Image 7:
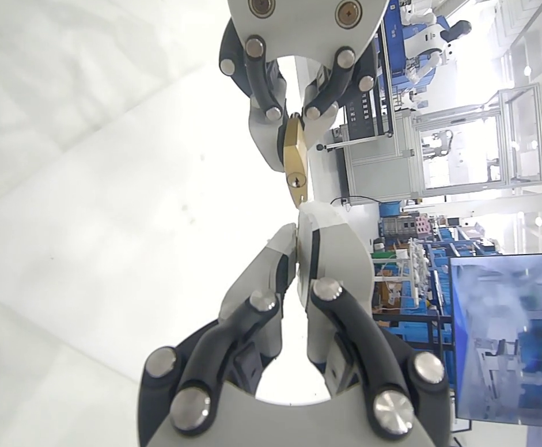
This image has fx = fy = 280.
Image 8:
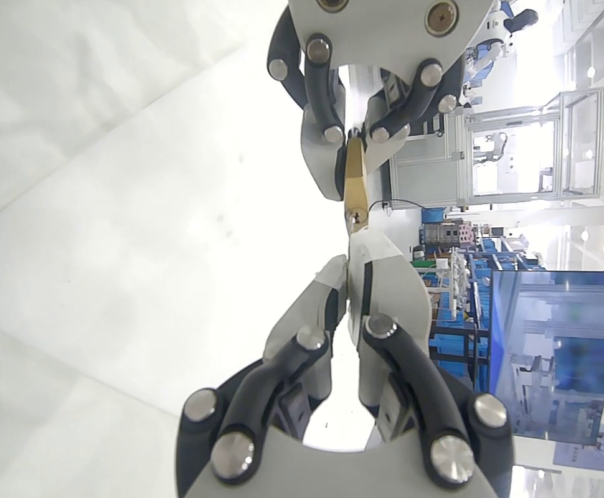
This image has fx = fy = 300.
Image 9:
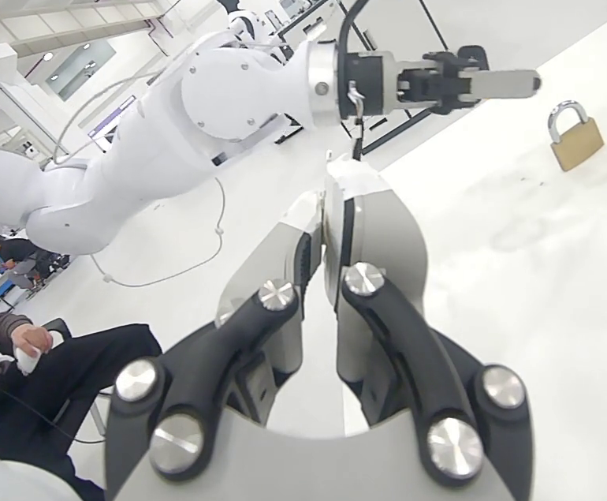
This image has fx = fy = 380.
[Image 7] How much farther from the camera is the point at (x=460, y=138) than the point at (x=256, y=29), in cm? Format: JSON {"value_cm": 248}
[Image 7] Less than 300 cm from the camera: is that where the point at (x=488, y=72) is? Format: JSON {"value": false}
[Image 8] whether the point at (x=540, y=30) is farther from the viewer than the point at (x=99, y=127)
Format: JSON {"value": true}
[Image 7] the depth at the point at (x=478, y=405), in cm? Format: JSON {"value_cm": 203}
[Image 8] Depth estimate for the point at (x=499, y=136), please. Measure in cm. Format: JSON {"value_cm": 254}
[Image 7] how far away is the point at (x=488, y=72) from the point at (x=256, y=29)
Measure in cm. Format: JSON {"value_cm": 704}
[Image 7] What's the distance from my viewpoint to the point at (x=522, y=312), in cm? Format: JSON {"value_cm": 176}
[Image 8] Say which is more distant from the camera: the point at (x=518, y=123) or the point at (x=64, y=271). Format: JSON {"value": "point at (x=518, y=123)"}
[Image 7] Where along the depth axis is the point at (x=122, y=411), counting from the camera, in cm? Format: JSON {"value_cm": 22}
